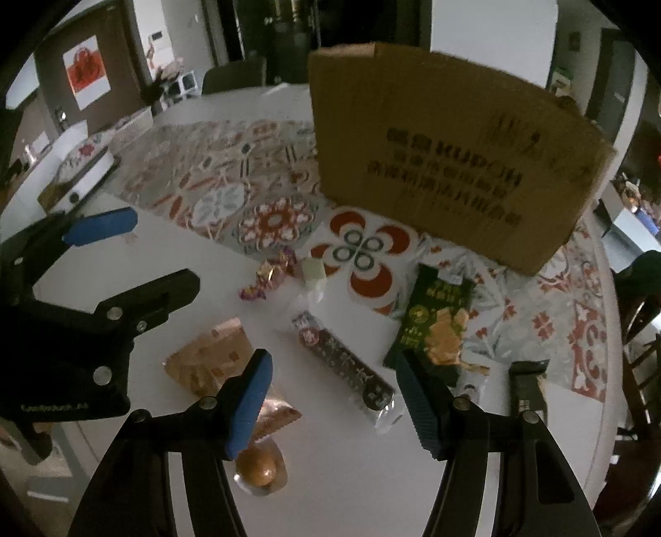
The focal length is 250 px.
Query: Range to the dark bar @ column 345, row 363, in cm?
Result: 15.0 centimeters
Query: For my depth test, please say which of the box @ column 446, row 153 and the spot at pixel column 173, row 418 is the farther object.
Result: The box @ column 446, row 153
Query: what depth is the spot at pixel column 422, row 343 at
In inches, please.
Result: 6.3 inches
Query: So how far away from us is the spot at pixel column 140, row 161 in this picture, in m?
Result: 0.415 meters
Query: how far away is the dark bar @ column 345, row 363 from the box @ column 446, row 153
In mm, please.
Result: 157 millimeters
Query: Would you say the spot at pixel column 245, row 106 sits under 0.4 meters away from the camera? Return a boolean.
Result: False
